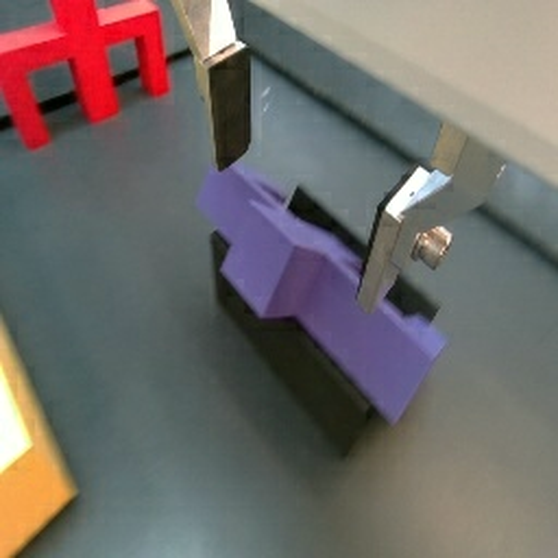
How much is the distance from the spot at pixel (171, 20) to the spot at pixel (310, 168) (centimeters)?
roughly 25.7 centimeters
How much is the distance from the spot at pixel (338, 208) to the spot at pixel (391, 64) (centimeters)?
roughly 24.8 centimeters
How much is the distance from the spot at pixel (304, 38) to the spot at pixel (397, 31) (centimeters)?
roughly 40.7 centimeters
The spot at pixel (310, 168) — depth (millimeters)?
roughly 339 millimeters
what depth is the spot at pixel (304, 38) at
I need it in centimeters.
roughly 42.2 centimeters
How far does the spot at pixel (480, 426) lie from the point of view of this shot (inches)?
roughly 8.4 inches
